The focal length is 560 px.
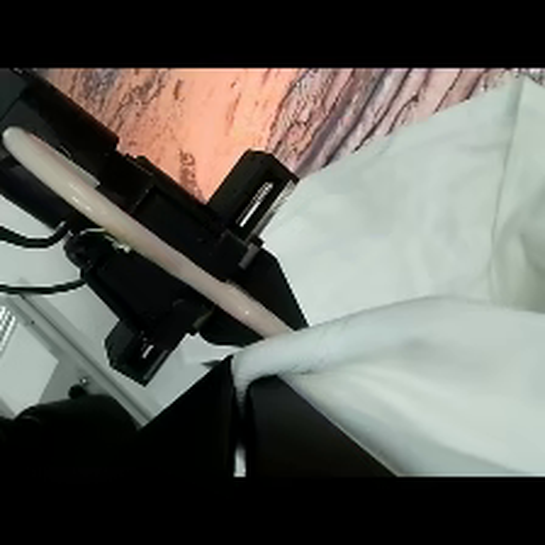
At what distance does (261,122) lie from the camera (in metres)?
0.472

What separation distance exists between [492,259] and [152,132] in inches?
12.82

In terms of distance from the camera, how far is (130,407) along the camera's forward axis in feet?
1.741

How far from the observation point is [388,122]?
418 mm

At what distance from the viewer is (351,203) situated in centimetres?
43.0

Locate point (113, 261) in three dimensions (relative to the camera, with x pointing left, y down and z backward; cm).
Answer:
(5.6, -1.8, -25.5)

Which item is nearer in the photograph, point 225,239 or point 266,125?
point 225,239

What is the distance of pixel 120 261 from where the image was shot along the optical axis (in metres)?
0.255

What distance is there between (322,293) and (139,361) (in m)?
0.194

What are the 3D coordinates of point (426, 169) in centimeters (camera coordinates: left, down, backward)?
(-13.7, -9.5, -40.3)

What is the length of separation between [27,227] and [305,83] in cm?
34.9

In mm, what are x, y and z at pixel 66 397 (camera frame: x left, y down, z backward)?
(172, 98, -565)

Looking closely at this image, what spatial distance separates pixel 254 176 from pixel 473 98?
0.203 meters

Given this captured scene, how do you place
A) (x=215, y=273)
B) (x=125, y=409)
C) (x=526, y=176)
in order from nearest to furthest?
(x=215, y=273) → (x=526, y=176) → (x=125, y=409)

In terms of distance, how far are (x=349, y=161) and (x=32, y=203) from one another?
25.6 cm

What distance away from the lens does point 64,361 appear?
574 mm

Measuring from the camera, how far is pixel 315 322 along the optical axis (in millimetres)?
444

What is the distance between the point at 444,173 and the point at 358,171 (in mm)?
62

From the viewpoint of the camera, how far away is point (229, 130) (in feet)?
1.600

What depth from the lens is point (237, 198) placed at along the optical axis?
0.280m

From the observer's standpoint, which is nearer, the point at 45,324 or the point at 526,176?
the point at 526,176

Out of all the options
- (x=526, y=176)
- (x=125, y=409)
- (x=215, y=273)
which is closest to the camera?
(x=215, y=273)
